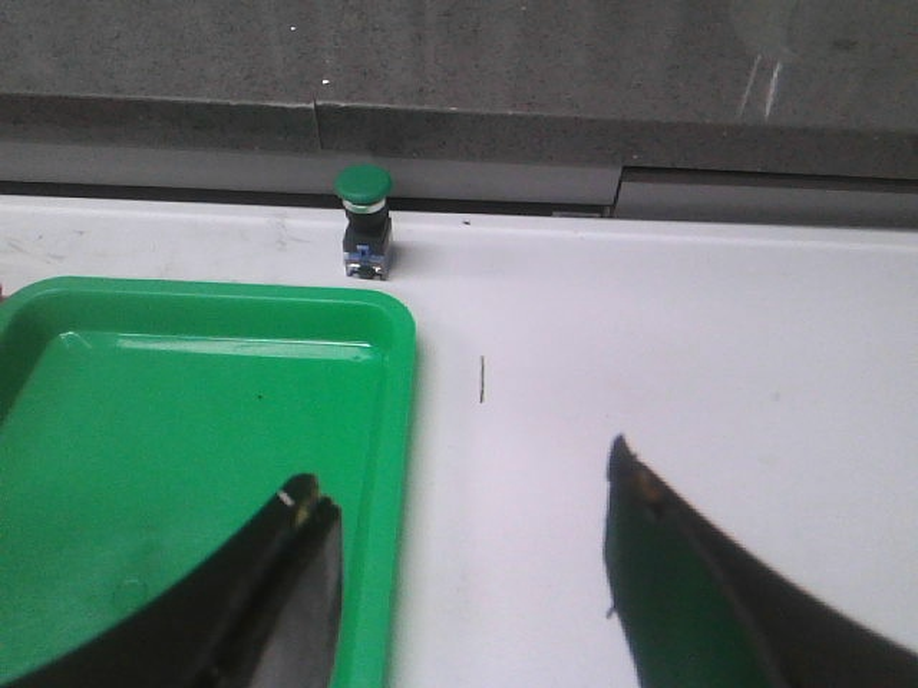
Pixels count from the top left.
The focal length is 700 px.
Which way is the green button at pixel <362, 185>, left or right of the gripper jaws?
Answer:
I'd say left.
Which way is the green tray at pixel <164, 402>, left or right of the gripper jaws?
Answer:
I'd say left.
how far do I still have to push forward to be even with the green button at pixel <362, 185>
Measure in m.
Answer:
Estimated 0.371 meters.
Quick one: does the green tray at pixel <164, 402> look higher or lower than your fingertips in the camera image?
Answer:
In the camera image, the green tray at pixel <164, 402> appears higher than the fingertips.
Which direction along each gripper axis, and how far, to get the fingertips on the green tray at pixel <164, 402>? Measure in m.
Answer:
The gripper should go 0.182 meters to the left, 0.123 meters down and 0.289 meters forward.
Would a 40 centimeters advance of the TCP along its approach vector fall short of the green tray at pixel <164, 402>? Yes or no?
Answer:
No.
